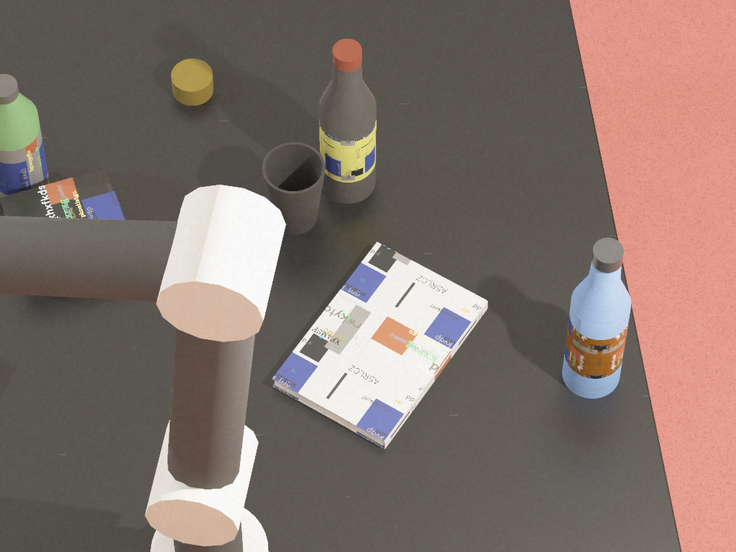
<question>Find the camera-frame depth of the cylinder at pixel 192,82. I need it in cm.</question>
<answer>about 296 cm</answer>
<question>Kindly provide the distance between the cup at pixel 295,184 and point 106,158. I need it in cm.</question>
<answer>about 22 cm</answer>
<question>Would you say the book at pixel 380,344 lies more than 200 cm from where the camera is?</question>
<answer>yes</answer>
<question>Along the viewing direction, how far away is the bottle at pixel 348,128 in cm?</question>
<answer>about 278 cm</answer>
